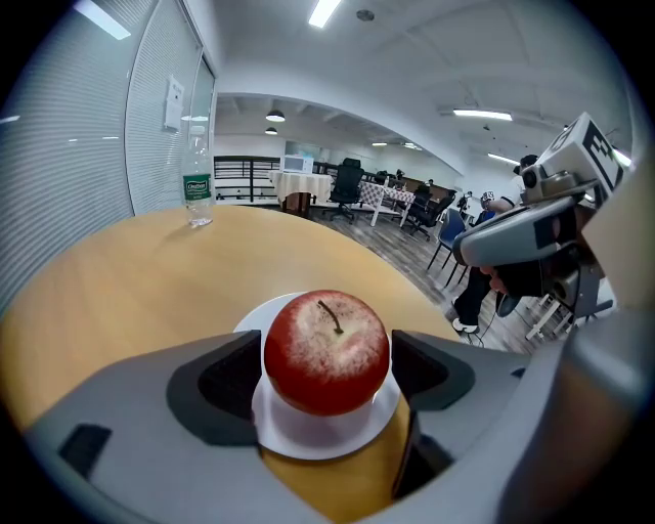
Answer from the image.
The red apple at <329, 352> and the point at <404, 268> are 2.0 m apart.
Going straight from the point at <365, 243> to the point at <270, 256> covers 2.1 m.
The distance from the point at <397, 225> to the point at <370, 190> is 1.1 m.
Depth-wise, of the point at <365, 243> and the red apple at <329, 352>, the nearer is the red apple at <329, 352>.
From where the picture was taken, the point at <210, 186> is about 0.3 m away.
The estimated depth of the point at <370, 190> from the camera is 2.8 m.
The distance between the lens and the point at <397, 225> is 3.3 m.
